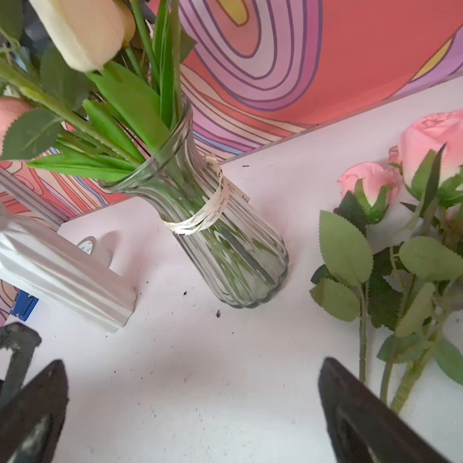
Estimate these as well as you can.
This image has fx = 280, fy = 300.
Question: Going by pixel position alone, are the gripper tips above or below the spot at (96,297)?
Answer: below

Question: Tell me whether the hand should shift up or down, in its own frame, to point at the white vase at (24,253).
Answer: down

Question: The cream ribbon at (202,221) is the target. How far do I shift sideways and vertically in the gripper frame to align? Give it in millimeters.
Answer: 4 millimeters to the right; 27 millimeters down

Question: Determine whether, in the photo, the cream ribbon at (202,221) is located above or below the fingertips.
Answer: above

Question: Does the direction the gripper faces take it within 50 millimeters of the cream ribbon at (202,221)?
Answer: yes

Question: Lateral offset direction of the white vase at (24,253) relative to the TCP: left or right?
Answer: left

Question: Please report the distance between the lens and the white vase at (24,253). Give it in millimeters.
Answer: approximately 341 millimeters

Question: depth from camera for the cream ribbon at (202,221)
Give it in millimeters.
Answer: approximately 248 millimeters

